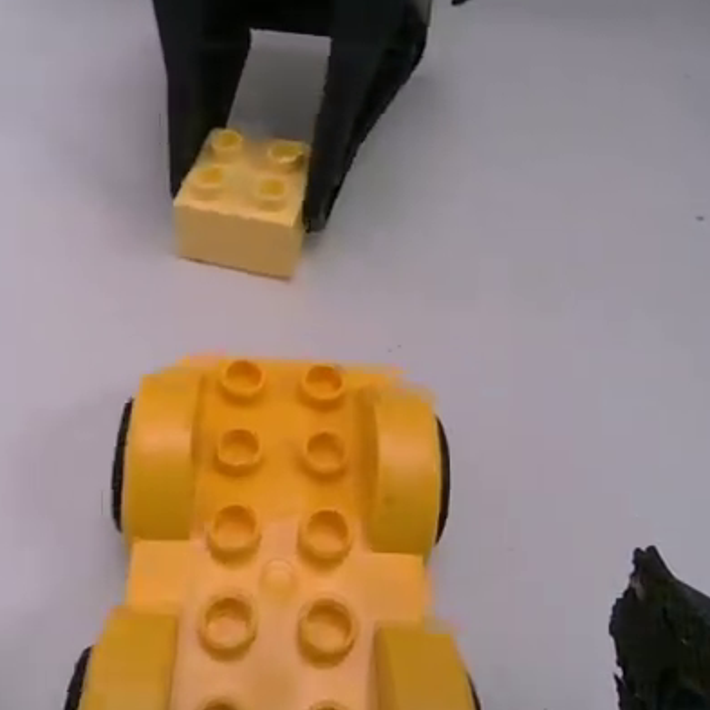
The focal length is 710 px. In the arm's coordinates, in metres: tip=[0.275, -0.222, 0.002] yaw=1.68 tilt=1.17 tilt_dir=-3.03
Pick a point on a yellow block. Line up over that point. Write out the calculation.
Yellow block: pixel (241, 196)
Spot straight below the gripper: (268, 654)
Error right in the image ≈ -0.007 m
Error up in the image ≈ 0.114 m
Image right, in the arm's axes = (cos(yaw), sin(yaw)) = (cos(1.68), sin(1.68)) = (-0.109, 0.994)
Image up, in the arm's axes = (-sin(yaw), cos(yaw)) = (-0.994, -0.109)
Move = error right × image right + error up × image up = -0.007 × (-0.109, 0.994) + 0.114 × (-0.994, -0.109) = (-0.113, -0.019) m
New position = tip + move = (0.275, -0.222) + (-0.113, -0.019) = (0.162, -0.241) m
Distance to move = √((-0.113)² + (-0.019)²) = 0.115 m
Lined up before the move (within 0.02 m)? 0.115 ≥ 0.02, so no
